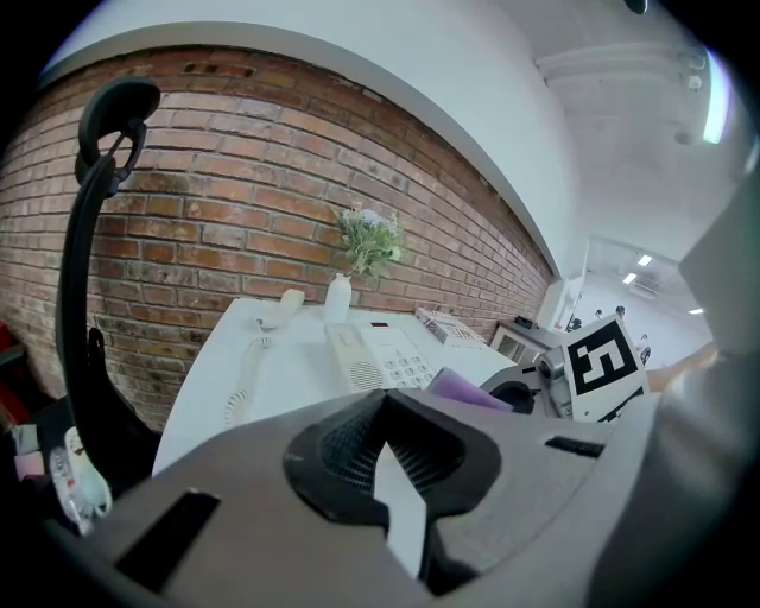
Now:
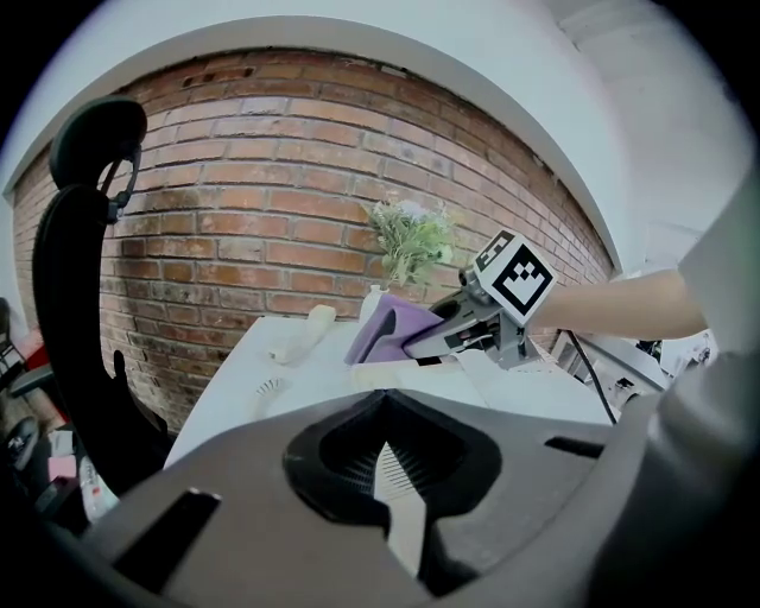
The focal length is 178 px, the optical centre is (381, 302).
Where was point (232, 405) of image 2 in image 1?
[228, 358]
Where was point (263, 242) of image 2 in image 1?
[244, 231]
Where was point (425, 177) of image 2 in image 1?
[385, 190]
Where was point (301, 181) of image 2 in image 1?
[283, 182]
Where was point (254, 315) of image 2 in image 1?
[230, 296]
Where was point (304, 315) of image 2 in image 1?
[276, 298]
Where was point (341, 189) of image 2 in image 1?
[316, 193]
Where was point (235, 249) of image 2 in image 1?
[219, 236]
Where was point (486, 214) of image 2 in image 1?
[432, 223]
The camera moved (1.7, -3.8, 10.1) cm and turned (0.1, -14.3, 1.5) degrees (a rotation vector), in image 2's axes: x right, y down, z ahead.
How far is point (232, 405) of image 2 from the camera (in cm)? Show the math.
In image 1: (228, 358)
Lens distortion: too large to triangulate
Depth ≈ 16.7 cm
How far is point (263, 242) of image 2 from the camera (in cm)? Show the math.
In image 1: (244, 231)
Lens distortion: too large to triangulate
Depth ≈ 35.1 cm
